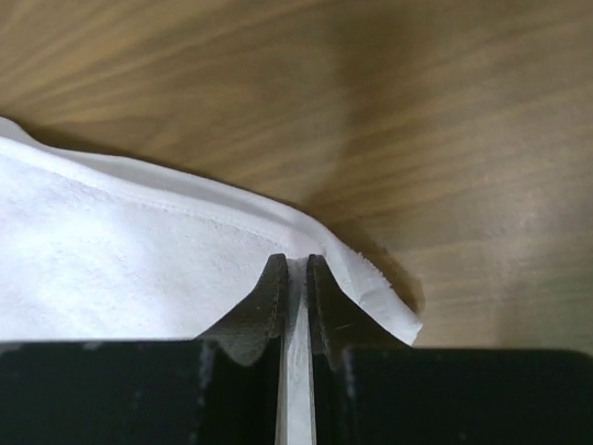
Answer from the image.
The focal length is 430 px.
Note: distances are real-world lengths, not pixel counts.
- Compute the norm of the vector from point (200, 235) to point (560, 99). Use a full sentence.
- The real-world distance between point (200, 235) and point (560, 99) is approximately 157 millimeters.
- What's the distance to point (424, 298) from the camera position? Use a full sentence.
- Point (424, 298) has a depth from the camera of 184 millimeters.
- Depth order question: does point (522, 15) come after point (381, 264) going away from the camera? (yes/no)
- No
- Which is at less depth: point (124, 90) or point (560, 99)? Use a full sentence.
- Of point (124, 90) and point (560, 99), nearest the camera position is point (560, 99).
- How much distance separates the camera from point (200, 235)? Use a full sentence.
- Along the camera's viewing axis, point (200, 235) is 206 millimeters out.
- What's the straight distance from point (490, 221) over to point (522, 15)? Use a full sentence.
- distance from point (490, 221) to point (522, 15) is roughly 73 millimeters
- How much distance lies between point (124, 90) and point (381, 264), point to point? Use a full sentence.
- The 3D distance between point (124, 90) and point (381, 264) comes to 131 millimeters.
